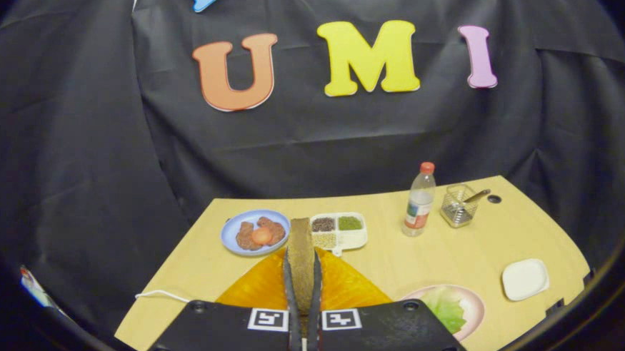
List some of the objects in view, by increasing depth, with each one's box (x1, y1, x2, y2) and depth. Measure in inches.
- plastic bottle: [402, 162, 436, 237], 18.6 in
- white compartment container: [310, 212, 368, 256], 20.8 in
- fried meat piece: [236, 222, 262, 250], 21.5 in
- blue plate: [221, 209, 290, 256], 22.9 in
- colorful foam letter: [458, 26, 498, 88], 27.2 in
- colorful foam letter: [317, 20, 420, 96], 27.9 in
- colorful foam letter: [192, 34, 278, 111], 29.5 in

